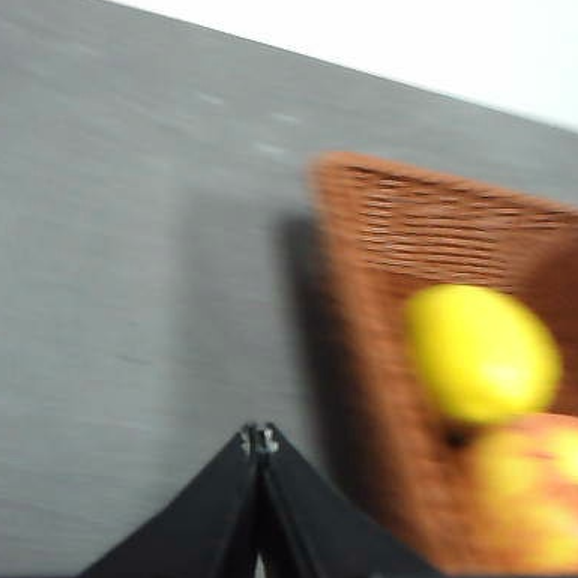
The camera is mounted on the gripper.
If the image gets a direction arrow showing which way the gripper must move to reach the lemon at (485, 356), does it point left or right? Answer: right
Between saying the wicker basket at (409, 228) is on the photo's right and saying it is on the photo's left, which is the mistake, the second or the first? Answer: the second
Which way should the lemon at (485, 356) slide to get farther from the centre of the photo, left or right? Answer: right
